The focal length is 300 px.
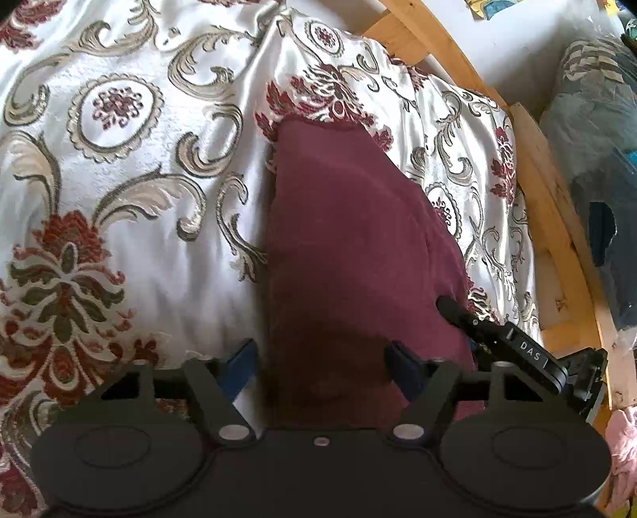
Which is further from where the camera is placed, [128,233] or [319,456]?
[128,233]

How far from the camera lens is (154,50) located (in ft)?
0.521

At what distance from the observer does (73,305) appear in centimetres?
10.7

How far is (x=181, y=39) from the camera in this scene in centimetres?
17.7

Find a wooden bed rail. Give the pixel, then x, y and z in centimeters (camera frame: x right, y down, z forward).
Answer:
(557, 223), at (44.9, -9.7, 43.1)

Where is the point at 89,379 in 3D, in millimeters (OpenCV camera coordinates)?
(-109, 49, 101)

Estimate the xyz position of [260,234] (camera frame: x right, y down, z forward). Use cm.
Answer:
(-4.3, -2.8, 20.4)

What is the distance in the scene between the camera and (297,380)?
14.7 cm

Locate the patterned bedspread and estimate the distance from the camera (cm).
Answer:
[131, 167], 14.1 cm

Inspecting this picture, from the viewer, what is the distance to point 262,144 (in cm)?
21.4

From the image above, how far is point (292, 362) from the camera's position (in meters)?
0.151

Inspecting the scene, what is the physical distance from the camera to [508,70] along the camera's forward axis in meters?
0.472

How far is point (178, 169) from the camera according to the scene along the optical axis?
0.161m

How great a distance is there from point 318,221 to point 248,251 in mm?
51

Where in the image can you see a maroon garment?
(350,223)

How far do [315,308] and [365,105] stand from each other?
0.253 m

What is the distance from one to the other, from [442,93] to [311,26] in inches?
9.35

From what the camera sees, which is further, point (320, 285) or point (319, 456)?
point (320, 285)

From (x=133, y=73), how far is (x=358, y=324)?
0.231 meters

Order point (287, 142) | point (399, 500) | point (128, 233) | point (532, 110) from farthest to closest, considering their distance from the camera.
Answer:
point (532, 110), point (287, 142), point (128, 233), point (399, 500)
